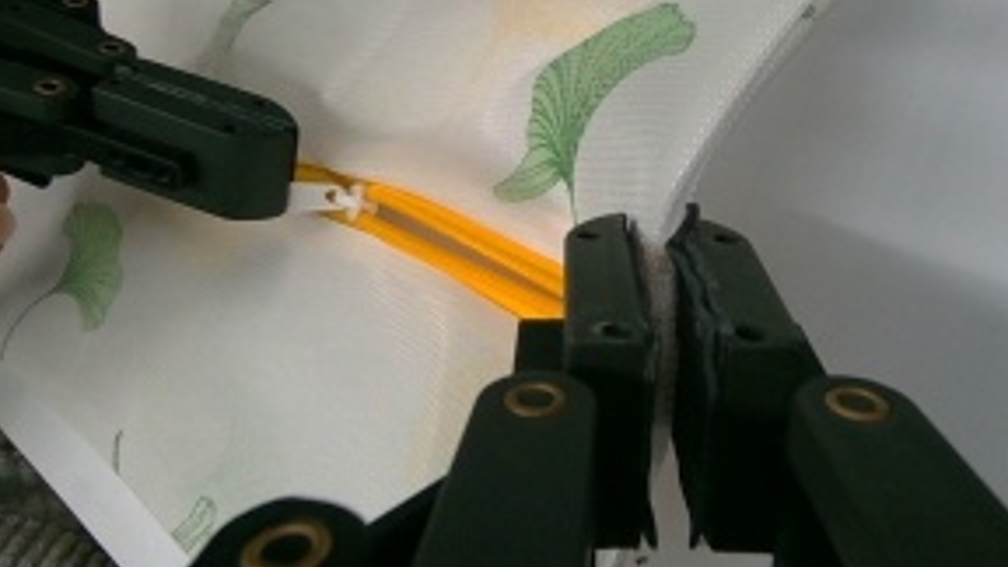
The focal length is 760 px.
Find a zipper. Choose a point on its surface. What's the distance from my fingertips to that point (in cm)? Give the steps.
Where the fingertips would meet: pixel (633, 264), depth ≈ 11.2 cm
Zipper: pixel (467, 243), depth ≈ 17.0 cm
Forward = object depth - fingertip depth = 17.0 - 11.2 = 5.8 cm
Right of the fingertips ≈ -3.2 cm
Down from the fingertips ≈ -0.1 cm
Straight-line distance = sqrt(forward^2 + right^2 + down^2) = sqrt(5.8^2 + (-3.2)^2 + (-0.1)^2) = 6.6 cm
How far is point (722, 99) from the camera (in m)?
0.11
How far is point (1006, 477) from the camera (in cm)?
11.4
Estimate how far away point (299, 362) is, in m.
0.18
